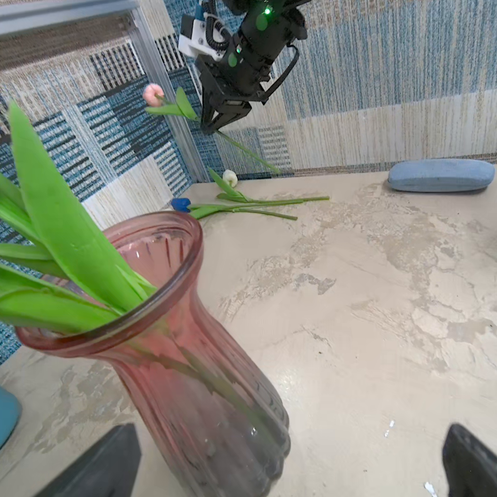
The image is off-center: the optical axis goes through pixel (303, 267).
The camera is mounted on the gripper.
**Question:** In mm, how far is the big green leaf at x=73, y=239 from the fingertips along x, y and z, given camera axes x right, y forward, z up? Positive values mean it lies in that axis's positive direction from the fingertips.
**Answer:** (-97, 51, 60)

